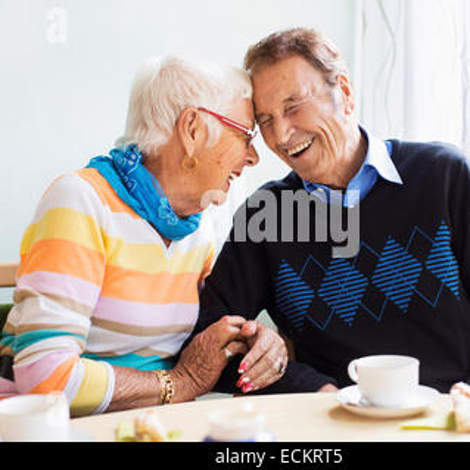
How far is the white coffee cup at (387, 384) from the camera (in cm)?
99.5
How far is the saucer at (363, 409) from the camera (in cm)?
100.3
